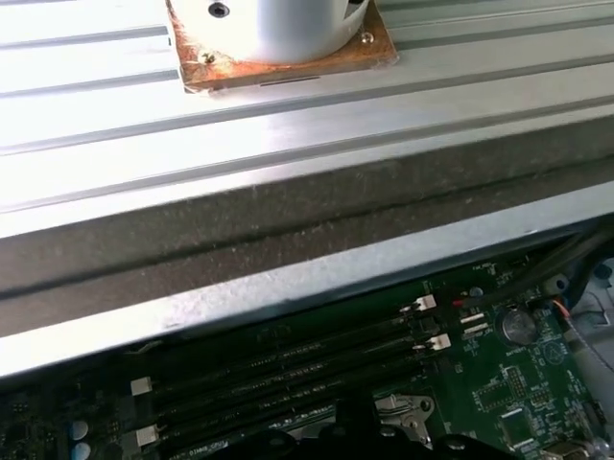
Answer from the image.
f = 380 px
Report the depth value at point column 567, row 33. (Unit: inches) From where the picture was taken, point column 567, row 33 is about 13.0 inches away.
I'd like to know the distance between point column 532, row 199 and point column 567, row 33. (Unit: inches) From point column 532, row 199 to point column 567, row 33 it is 14.3 inches.
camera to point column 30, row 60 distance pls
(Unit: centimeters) The depth of point column 30, row 60 is 25.4 centimeters.
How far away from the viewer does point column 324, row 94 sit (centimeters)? Point column 324, row 94 has a depth from the camera of 27.5 centimeters.
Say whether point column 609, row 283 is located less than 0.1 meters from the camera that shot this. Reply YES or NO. NO
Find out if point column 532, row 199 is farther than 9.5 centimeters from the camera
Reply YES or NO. NO
